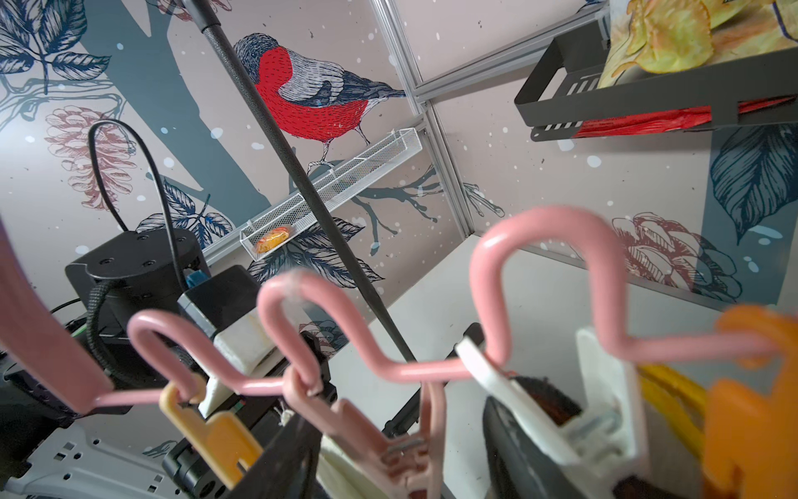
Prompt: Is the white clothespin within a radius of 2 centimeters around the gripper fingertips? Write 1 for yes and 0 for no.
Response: 0

